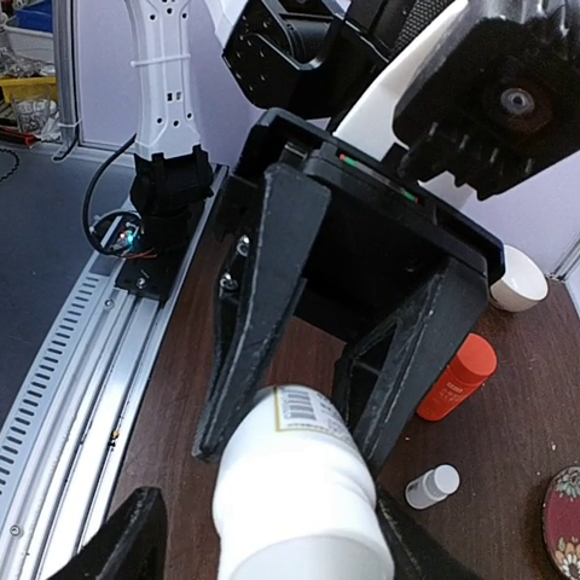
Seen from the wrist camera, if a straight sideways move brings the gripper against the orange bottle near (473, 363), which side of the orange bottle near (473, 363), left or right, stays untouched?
Right
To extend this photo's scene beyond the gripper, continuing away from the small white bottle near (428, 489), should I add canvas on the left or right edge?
Left
